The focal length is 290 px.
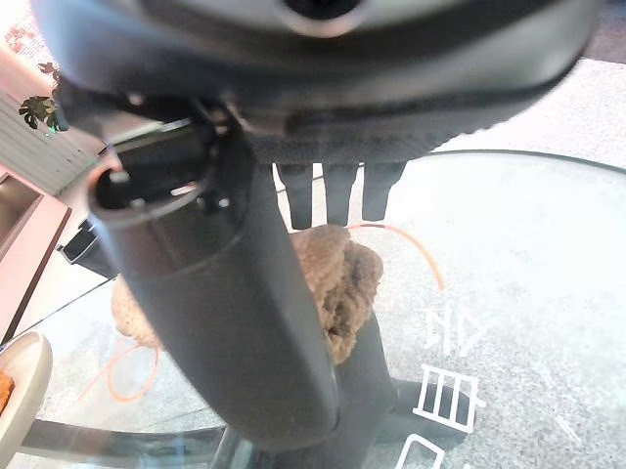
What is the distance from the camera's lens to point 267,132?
5.6cm

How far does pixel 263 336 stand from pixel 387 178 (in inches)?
3.17

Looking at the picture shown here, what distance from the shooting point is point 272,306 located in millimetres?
64

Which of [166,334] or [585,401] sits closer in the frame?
[166,334]

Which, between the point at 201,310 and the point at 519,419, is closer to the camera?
the point at 201,310

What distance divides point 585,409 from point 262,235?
14.3cm

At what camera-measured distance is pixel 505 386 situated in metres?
0.13

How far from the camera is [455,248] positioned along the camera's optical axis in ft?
0.60

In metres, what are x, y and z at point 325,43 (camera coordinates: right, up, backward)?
(0.002, 0.028, -0.042)

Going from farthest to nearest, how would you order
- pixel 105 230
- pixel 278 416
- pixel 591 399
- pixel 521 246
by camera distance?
pixel 521 246 → pixel 591 399 → pixel 278 416 → pixel 105 230

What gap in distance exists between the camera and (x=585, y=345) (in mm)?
123

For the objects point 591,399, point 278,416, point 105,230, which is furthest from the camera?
point 591,399

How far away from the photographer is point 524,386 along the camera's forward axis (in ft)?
0.41

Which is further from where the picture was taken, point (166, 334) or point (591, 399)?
point (591, 399)

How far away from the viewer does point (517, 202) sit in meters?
0.17

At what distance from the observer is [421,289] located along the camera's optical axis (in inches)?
7.02

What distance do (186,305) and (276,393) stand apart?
3.5 centimetres

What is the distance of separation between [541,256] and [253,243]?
0.16 meters

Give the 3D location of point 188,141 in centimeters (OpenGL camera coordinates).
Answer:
(-2.1, 1.7, -5.0)

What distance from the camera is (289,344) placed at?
70 millimetres

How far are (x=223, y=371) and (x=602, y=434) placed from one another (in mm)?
138

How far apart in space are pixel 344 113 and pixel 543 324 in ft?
0.47

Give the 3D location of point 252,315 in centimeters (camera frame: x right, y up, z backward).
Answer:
(-1.3, -1.5, -6.2)
